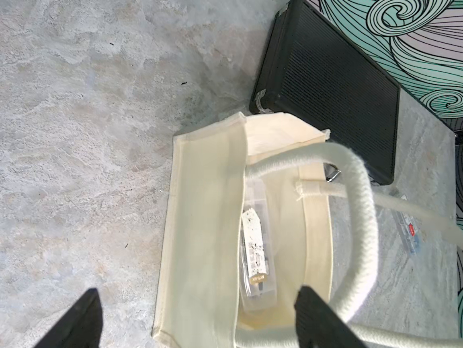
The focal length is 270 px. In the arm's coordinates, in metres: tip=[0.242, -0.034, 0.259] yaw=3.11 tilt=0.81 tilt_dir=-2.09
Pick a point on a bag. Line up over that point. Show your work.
Bag: pixel (223, 342)
Going straight down, the gripper lands at: (102, 234)
Gap right in the picture ~ 0.080 m
Gap up in the picture ~ -0.070 m
Picture right, in the arm's axes = (cos(yaw), sin(yaw)) = (cos(3.11), sin(3.11)) = (-1.000, 0.032)
Picture up, in the arm's axes = (-sin(yaw), cos(yaw)) = (-0.032, -1.000)
Move = gap right * picture right + gap up * picture up = 0.080 * (-1.000, 0.032) + (-0.070) * (-0.032, -1.000) = (-0.078, 0.073) m
Target = tip + move = (0.242, -0.034) + (-0.078, 0.073) = (0.164, 0.039) m
Length of the move = sqrt((-0.078)**2 + 0.073**2) = 0.107 m
Already lined up (within 0.02 m)? 0.107 >= 0.02, so no
